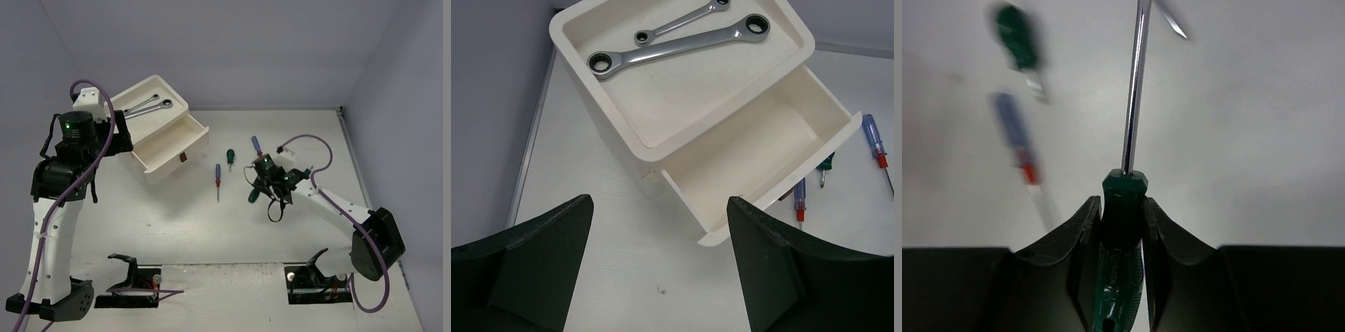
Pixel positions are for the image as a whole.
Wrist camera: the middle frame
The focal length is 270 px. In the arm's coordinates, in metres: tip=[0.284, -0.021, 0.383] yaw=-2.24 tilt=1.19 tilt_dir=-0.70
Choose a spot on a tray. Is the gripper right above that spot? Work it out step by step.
Tray: at (693, 97)
Where the gripper would land: (652, 239)
Error right in the image ~ 0.043 m
Error up in the image ~ 0.147 m
Image right, in the arm's axes = (cos(yaw), sin(yaw)) = (cos(-2.24), sin(-2.24)) = (-0.620, -0.784)
Image up, in the arm's axes = (-sin(yaw), cos(yaw)) = (0.784, -0.620)
Move = error right * image right + error up * image up = 0.043 * (-0.620, -0.784) + 0.147 * (0.784, -0.620) = (0.089, -0.125) m
New position = tip + move = (0.284, -0.021) + (0.089, -0.125) = (0.373, -0.146) m
Distance to move = sqrt(0.089**2 + (-0.125)**2) = 0.153 m
Lined up (within 0.02 m)? 0.153 >= 0.02, so no
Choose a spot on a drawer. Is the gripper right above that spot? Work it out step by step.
Drawer: at (762, 152)
Where the gripper would land: (652, 239)
Error right in the image ~ 0.152 m
Error up in the image ~ 0.110 m
Image right, in the arm's axes = (cos(yaw), sin(yaw)) = (cos(-2.24), sin(-2.24)) = (-0.620, -0.784)
Image up, in the arm's axes = (-sin(yaw), cos(yaw)) = (0.784, -0.620)
Move = error right * image right + error up * image up = 0.152 * (-0.620, -0.784) + 0.110 * (0.784, -0.620) = (-0.008, -0.187) m
New position = tip + move = (0.284, -0.021) + (-0.008, -0.187) = (0.276, -0.208) m
Distance to move = sqrt((-0.008)**2 + (-0.187)**2) = 0.187 m
Lined up (within 0.02 m)? 0.187 >= 0.02, so no
